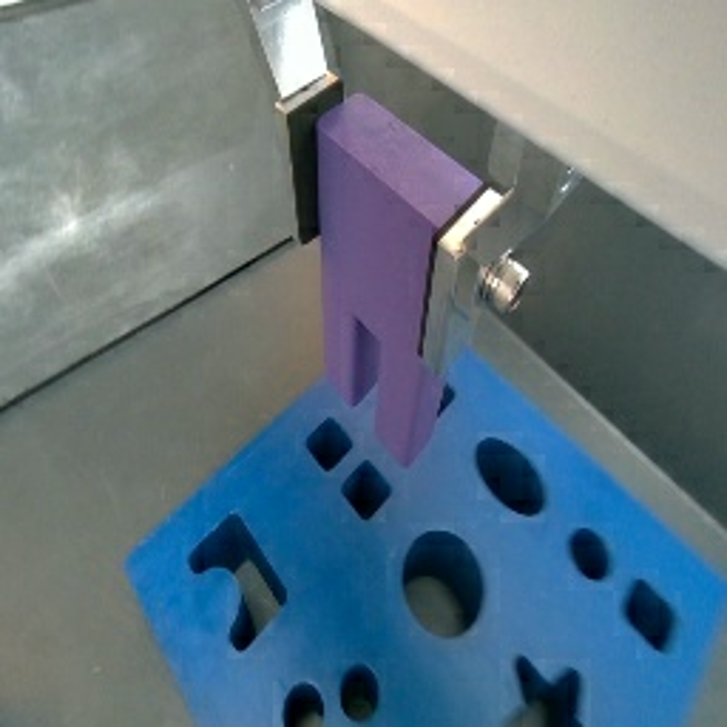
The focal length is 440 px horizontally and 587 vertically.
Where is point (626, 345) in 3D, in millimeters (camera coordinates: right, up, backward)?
(197, 10, -320)

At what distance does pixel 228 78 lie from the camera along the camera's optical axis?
0.419 metres

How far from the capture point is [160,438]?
0.328m

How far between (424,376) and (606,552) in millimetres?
165

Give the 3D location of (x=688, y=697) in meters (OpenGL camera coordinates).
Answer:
(0.155, -0.117, -0.205)

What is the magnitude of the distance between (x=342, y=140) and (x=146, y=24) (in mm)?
363

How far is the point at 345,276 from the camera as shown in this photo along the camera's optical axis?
0.513ft

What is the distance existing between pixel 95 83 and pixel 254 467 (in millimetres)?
294

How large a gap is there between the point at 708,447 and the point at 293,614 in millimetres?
283

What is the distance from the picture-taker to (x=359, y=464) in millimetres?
263

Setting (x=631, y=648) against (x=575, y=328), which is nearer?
(x=631, y=648)

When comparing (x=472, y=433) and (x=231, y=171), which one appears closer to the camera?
(x=472, y=433)

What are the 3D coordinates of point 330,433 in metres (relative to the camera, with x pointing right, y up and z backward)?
(-0.016, -0.034, -0.285)

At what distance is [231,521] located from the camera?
0.820 feet

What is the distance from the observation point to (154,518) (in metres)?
0.297

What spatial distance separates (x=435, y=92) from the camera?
1.281ft

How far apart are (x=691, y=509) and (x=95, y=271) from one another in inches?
18.59

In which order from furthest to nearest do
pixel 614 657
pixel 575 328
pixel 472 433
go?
pixel 575 328 → pixel 472 433 → pixel 614 657

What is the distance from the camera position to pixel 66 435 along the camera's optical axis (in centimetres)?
32.7

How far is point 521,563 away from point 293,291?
0.855ft

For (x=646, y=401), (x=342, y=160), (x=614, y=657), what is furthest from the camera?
(x=646, y=401)

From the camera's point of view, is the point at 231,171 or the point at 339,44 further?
the point at 339,44

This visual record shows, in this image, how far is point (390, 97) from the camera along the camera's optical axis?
1.414 feet
